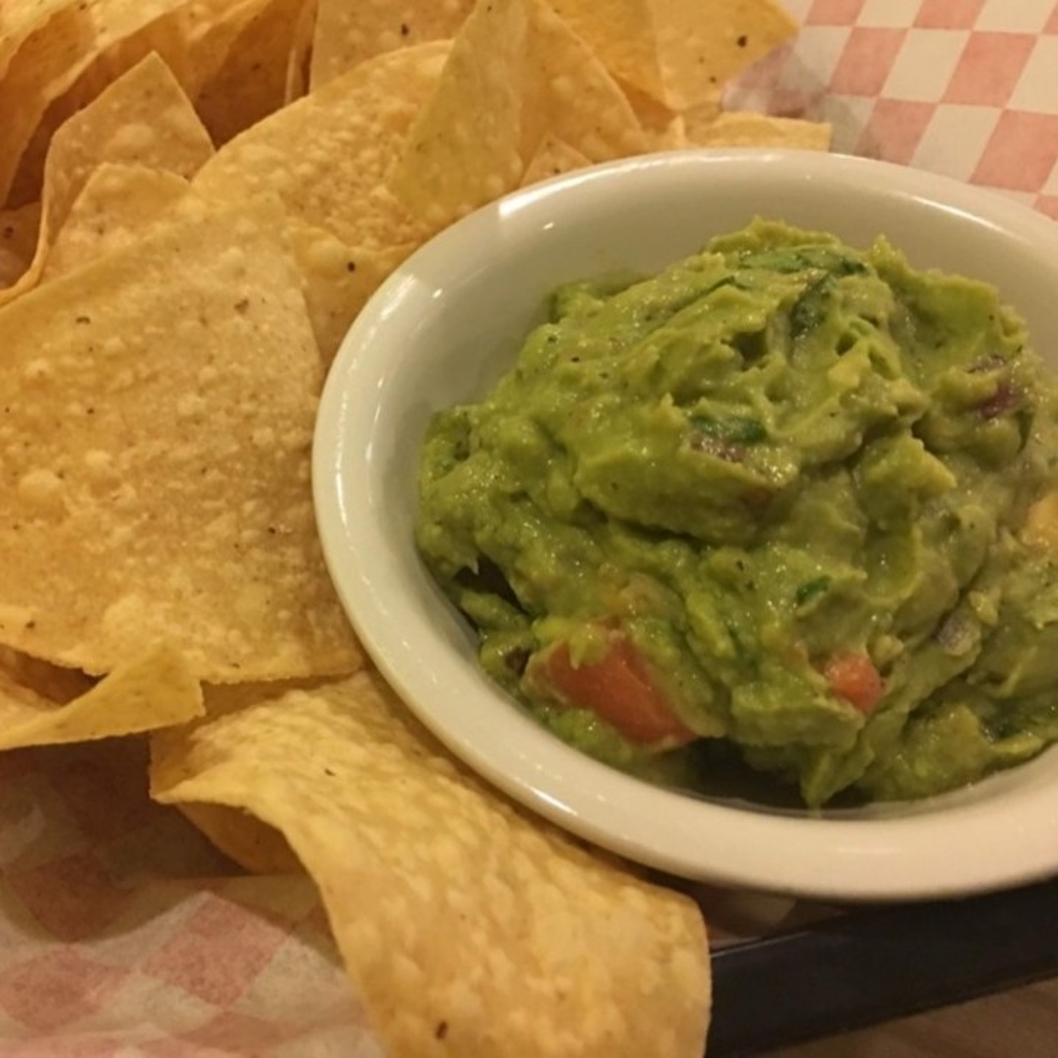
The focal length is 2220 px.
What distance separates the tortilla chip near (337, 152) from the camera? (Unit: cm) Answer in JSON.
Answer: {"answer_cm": 32}
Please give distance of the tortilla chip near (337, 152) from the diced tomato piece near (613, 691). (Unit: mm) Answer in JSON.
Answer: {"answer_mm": 99}
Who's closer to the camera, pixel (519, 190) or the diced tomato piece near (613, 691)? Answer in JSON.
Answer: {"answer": "diced tomato piece near (613, 691)"}
